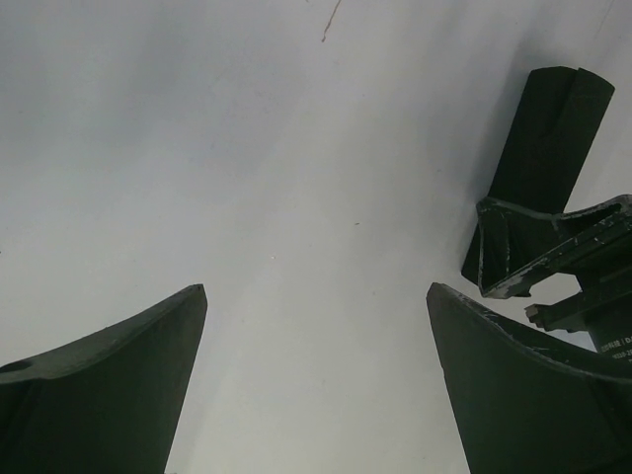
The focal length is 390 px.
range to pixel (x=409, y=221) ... 0.276 m
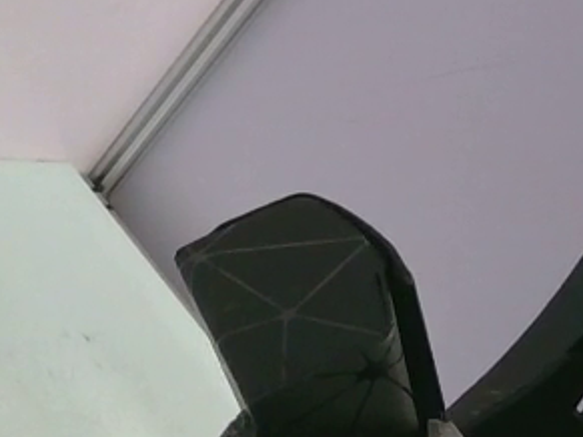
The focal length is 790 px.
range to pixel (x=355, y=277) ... 0.149 m
